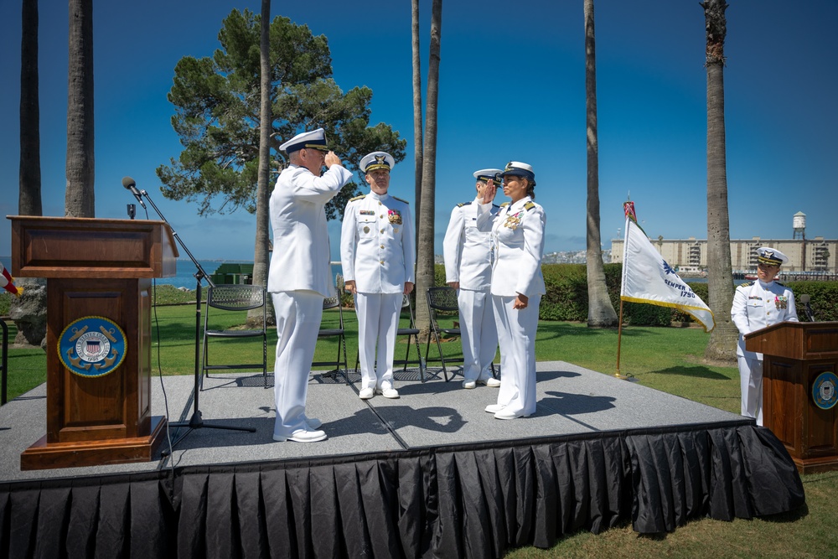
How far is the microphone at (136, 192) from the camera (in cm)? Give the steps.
Opposite edges: (121, 179), (146, 206)
Real size across the line of sight ≈ 20.9 cm
Apparent size = √((146 - 121)² + (206 - 179)²) = 37 px
Focal length ≈ 560 px
Depth = focal length × real size / apparent size = 560 × 20.9 / 37 = 316.3 cm
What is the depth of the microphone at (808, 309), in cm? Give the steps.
Opposite edges: (804, 293), (810, 321)
Real size across the line of sight ≈ 24.4 cm
Apparent size = √((810 - 804)² + (321 - 293)²) = 29 px
Depth = focal length × real size / apparent size = 560 × 24.4 / 29 = 471.2 cm
